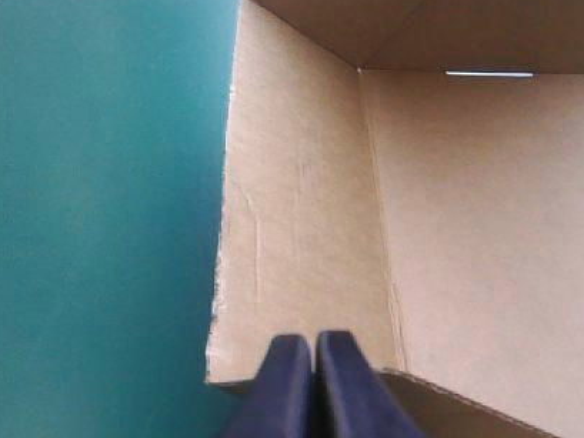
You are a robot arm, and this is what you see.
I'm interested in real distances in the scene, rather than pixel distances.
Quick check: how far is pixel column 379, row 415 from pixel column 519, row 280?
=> 28.6 cm
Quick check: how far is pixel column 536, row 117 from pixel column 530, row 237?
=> 10.3 cm
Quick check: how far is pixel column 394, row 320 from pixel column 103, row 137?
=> 27.2 cm
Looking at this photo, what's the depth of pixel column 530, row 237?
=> 37.5 cm
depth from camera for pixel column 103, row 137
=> 50.8 cm
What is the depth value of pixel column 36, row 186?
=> 47.0 cm
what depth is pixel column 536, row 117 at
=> 44.2 cm
